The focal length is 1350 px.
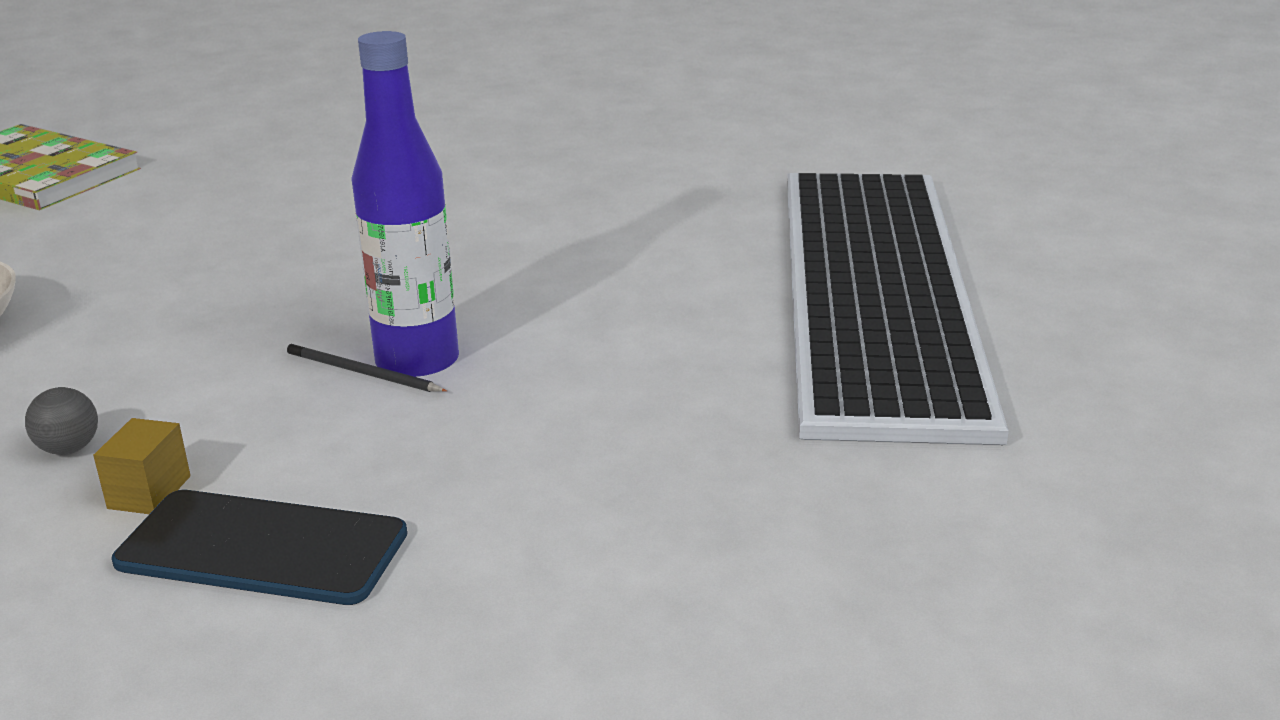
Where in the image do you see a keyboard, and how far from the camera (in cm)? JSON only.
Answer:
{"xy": [884, 316], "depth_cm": 97.7}

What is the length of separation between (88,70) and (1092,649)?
53.34 inches

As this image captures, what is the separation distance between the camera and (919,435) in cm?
85.0

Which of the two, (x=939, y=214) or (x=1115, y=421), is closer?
(x=1115, y=421)

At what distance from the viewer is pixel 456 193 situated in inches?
48.60

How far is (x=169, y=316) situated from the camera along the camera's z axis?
3.368ft

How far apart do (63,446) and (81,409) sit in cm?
2.5

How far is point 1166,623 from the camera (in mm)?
701

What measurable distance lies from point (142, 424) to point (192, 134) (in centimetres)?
65.2

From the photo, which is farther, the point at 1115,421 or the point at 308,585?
the point at 1115,421

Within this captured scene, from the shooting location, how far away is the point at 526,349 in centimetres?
97.2

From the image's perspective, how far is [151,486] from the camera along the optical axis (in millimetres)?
793

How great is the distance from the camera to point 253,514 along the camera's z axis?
30.88 inches

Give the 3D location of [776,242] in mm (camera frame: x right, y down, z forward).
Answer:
(114, -99, 1128)

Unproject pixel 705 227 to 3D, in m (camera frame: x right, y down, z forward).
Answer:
(0.056, -0.114, 1.158)

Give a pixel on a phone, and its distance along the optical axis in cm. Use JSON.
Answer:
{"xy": [263, 546], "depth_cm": 75.7}

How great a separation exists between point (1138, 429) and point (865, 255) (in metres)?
0.275

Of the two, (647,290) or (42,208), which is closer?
(647,290)

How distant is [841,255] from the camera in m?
1.063
